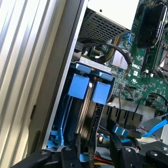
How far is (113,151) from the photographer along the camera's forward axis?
110 mm

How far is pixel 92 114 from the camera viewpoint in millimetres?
178

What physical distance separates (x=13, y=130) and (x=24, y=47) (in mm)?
176

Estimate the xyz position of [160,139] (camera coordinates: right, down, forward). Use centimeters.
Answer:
(16.9, 12.2, 29.9)

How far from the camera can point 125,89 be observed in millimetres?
356

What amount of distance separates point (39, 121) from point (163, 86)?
37.3 centimetres

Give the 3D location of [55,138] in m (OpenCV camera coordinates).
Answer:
(-0.038, 0.074, 0.186)

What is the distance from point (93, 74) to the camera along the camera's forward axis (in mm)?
180

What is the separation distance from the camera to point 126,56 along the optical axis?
0.248 meters

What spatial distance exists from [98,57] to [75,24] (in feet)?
0.405

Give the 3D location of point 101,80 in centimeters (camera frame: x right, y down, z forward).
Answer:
(2.3, -0.5, 17.8)

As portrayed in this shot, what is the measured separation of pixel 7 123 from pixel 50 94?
189 mm

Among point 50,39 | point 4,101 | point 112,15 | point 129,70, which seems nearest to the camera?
point 112,15

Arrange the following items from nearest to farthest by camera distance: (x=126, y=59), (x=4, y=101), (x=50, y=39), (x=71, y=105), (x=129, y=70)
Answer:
(x=71, y=105)
(x=126, y=59)
(x=4, y=101)
(x=50, y=39)
(x=129, y=70)

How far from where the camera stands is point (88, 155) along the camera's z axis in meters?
0.161

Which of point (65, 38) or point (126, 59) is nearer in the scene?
point (65, 38)

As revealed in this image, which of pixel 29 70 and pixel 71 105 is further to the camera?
pixel 29 70

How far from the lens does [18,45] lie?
11.14 inches

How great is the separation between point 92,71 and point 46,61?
0.160 metres

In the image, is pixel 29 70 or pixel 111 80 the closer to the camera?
pixel 111 80

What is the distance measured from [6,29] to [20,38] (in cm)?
3.0

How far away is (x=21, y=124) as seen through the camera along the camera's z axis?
11.59 inches

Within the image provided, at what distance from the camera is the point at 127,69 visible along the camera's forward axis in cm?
35.2
